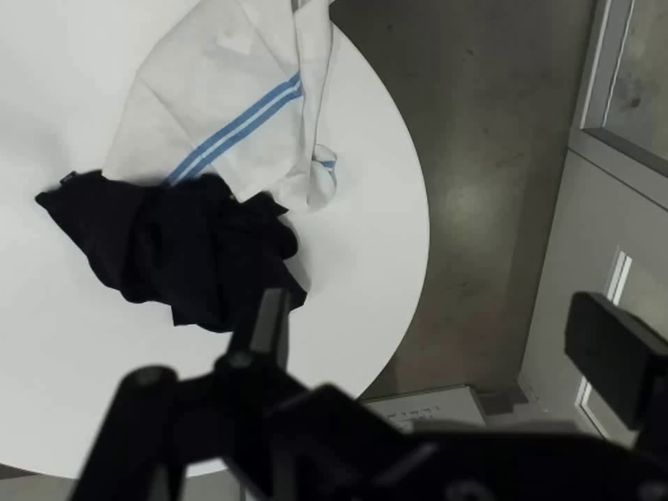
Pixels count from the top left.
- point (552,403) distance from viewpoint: 1478 mm
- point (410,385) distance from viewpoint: 1718 mm
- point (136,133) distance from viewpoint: 621 mm
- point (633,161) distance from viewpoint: 1098 mm
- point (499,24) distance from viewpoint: 1183 mm
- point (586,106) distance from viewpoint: 1273 mm
